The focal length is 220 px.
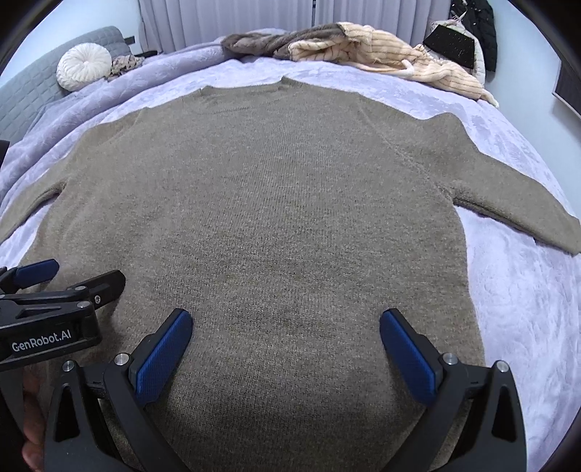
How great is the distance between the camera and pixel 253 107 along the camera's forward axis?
226mm

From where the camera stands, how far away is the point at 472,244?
0.12 m

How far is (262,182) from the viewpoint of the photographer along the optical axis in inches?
5.76

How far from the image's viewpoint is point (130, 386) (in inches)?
1.92

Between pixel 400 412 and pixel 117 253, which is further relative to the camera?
pixel 117 253

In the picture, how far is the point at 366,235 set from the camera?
120 mm

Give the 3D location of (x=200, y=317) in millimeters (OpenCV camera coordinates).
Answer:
(-41, 33, 100)

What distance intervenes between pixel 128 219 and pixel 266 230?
0.11 metres

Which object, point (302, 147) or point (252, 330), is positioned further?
point (302, 147)

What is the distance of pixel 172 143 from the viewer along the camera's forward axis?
18.6 centimetres

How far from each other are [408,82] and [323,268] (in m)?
0.48

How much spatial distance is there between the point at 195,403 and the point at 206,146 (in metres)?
0.19

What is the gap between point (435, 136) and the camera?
0.574 ft

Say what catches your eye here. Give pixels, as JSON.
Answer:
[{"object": "round white cushion", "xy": [84, 66]}, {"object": "grey quilted headboard", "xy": [21, 101]}]

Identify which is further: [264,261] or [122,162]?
[122,162]

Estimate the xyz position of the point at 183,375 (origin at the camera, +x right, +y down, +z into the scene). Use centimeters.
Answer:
(-4.6, 5.8, 8.3)

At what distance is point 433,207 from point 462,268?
0.05m

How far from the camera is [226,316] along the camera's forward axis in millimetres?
100
